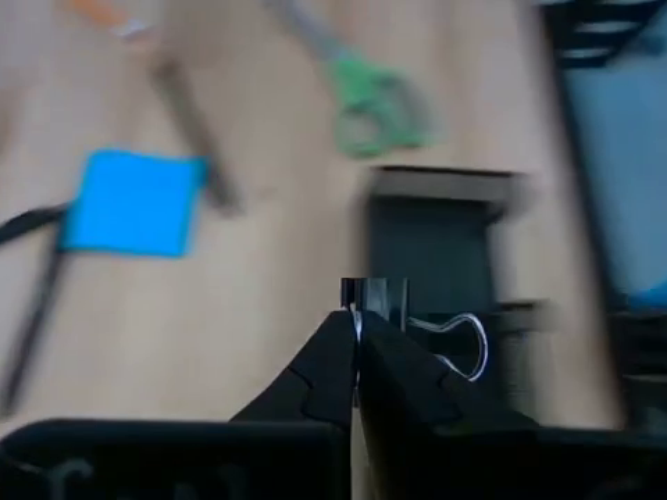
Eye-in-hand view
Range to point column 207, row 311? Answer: 11.7 inches.
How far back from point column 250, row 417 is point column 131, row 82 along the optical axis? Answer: 11.2 inches.
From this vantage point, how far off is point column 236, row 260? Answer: 12.3 inches.
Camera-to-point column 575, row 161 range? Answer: 15.4 inches.
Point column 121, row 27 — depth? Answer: 14.1 inches.
